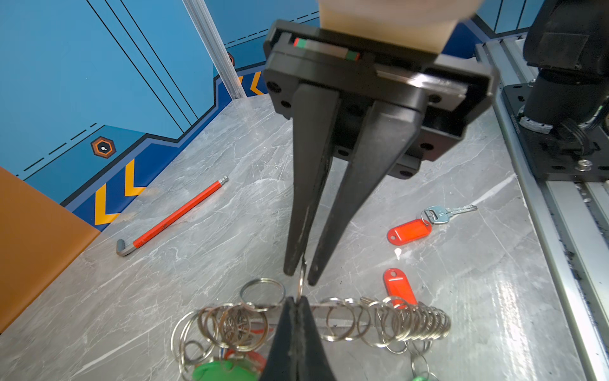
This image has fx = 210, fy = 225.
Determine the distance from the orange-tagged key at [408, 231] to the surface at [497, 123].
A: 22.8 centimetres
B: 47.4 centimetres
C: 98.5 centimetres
A
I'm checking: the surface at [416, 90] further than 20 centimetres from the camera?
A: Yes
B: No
B
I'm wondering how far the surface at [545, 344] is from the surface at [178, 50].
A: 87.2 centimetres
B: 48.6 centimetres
A
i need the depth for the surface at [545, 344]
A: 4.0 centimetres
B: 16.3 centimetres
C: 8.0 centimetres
B
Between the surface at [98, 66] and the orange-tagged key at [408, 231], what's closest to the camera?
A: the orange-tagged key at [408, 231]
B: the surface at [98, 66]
A
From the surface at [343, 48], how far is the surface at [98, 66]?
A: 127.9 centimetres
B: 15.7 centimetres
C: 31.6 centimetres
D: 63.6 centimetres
D
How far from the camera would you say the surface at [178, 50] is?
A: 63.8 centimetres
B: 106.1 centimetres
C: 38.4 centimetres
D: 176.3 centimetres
A
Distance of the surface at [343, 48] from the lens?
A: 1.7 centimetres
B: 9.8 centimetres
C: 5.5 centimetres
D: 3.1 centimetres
B
